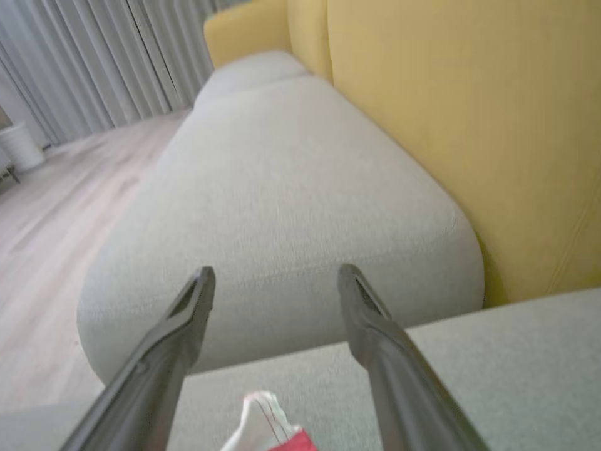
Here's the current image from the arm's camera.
Q1. Compute the depth of pixel <273, 230> in camera coordinates.
A1. Approximately 0.401 metres

Q2. depth of pixel <587, 165>
A2. Approximately 0.288 metres

Q3. How far off is pixel <215, 256> from whoever took this picture?
A3. Approximately 0.386 metres

Q4. Checking: how far is pixel <587, 165> from pixel <246, 230>?
A4. Approximately 0.349 metres

Q5. How far into the scene is pixel <246, 230>, counting from the camera?
A5. Approximately 0.408 metres

Q6. distance camera pixel <15, 101>
A6. Approximately 2.692 metres

